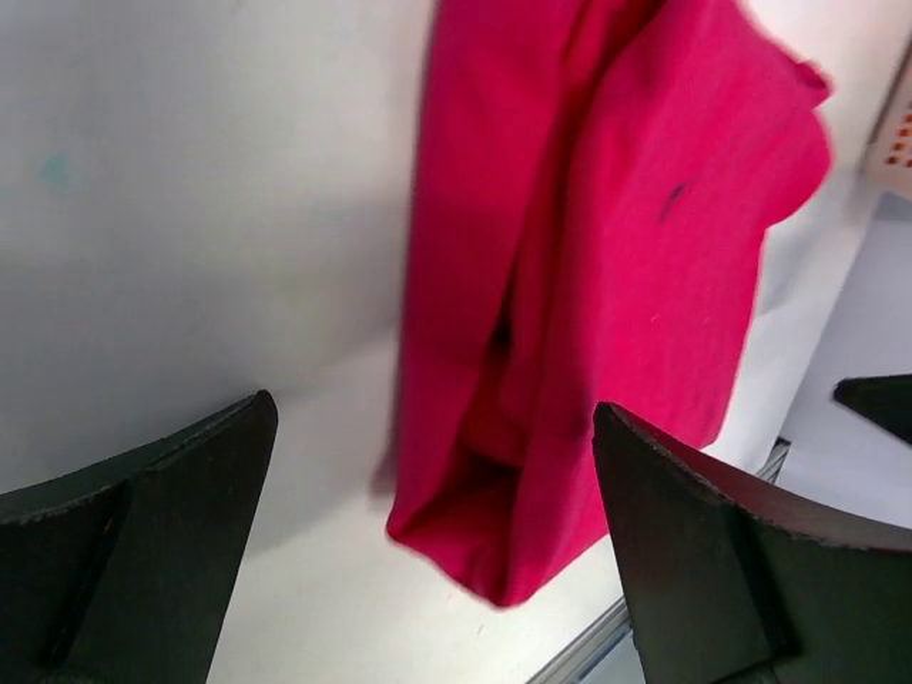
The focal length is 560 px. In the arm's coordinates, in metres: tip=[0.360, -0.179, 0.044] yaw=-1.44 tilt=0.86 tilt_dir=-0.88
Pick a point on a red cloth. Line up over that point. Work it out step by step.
Red cloth: pixel (616, 148)
Where the gripper would land: (361, 368)
Error right in the picture ≈ 0.055 m
Error up in the picture ≈ 0.063 m
Picture right, in the arm's axes = (cos(yaw), sin(yaw)) = (cos(-1.44), sin(-1.44)) = (0.130, -0.991)
Picture up, in the arm's axes = (-sin(yaw), cos(yaw)) = (0.991, 0.130)
Move = error right * picture right + error up * picture up = 0.055 * (0.130, -0.991) + 0.063 * (0.991, 0.130) = (0.070, -0.046) m
Goal = tip + move = (0.360, -0.179) + (0.070, -0.046) = (0.430, -0.225) m
Length of the move = sqrt(0.070^2 + (-0.046)^2) = 0.084 m
Already lined up (within 0.02 m)? 0.084 >= 0.02, so no
